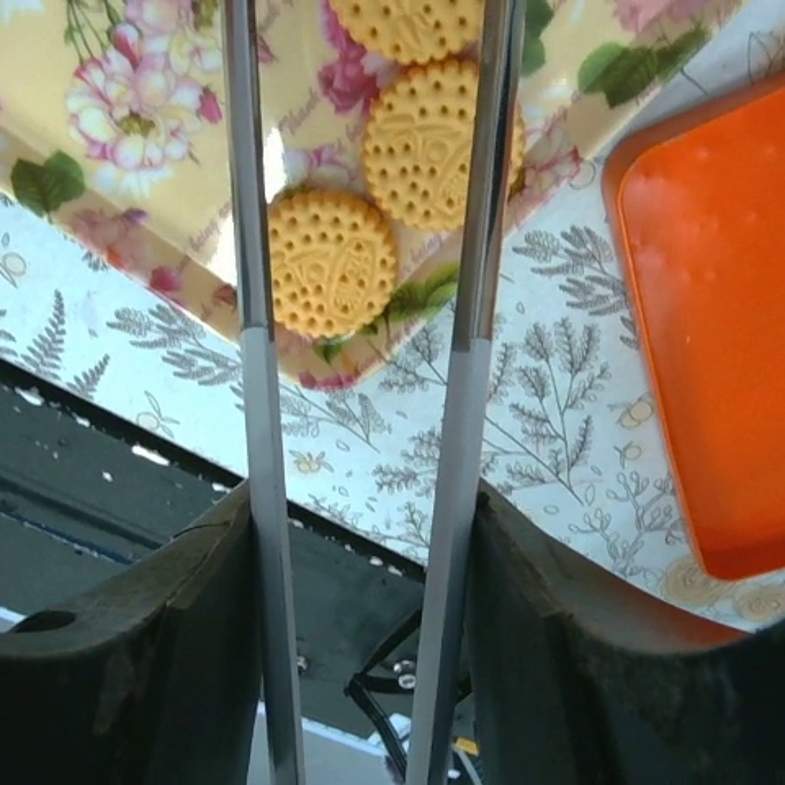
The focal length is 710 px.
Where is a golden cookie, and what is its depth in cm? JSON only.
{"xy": [331, 241], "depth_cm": 21.8}
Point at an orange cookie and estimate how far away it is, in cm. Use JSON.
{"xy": [412, 31], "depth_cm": 18.5}
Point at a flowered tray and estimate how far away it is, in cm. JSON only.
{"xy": [61, 90], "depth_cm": 20.3}
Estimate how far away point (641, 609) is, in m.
0.078
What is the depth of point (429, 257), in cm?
23.3
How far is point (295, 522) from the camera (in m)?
0.302
